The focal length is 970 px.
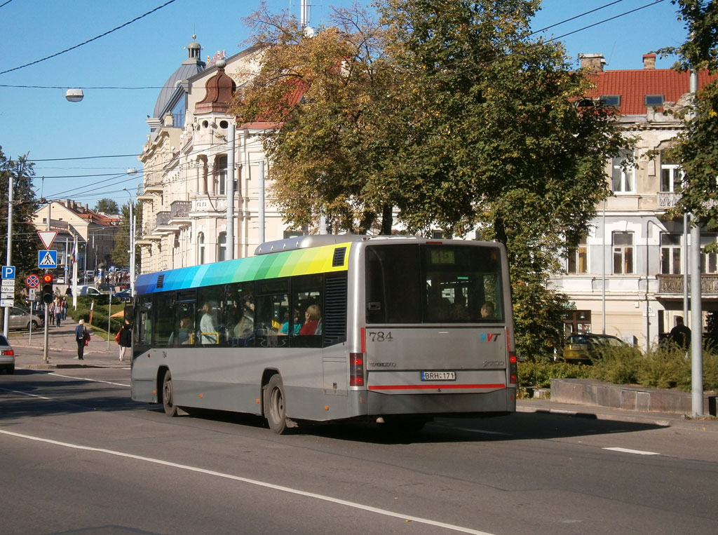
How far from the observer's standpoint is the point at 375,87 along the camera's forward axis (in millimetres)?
24891

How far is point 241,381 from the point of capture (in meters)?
16.0

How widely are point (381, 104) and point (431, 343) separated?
1065 cm

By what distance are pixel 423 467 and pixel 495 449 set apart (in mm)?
2095

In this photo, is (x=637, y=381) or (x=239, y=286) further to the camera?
(x=637, y=381)

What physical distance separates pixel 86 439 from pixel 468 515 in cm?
782

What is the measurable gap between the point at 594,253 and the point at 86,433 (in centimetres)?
3730

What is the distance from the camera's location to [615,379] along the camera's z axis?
20.1 m

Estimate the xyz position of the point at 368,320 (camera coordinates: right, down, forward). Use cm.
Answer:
(13, 70, 1285)

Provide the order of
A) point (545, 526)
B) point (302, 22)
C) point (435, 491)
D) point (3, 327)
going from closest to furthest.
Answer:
point (545, 526) → point (435, 491) → point (302, 22) → point (3, 327)

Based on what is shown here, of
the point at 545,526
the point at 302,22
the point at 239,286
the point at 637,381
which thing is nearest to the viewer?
the point at 545,526

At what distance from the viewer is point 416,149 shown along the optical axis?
20891 mm

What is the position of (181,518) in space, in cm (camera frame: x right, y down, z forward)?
(-149, 210, 811)

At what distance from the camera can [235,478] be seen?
10.3 metres

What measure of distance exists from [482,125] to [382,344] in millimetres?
8294

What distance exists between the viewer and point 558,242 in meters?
23.8

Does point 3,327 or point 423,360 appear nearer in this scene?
point 423,360

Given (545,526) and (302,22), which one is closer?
(545,526)

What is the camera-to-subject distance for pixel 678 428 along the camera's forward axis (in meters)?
15.7

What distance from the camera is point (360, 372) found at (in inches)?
501

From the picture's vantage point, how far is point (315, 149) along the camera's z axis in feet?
81.9

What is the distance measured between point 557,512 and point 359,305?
201 inches

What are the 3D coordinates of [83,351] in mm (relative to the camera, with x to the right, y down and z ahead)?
(-12553, 3838, 44219)
